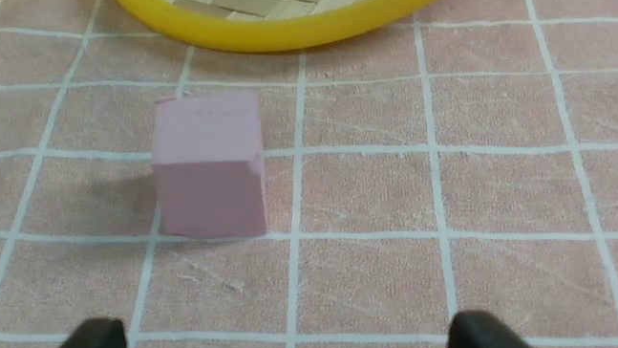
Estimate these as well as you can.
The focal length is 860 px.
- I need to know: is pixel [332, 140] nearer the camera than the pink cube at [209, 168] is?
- No
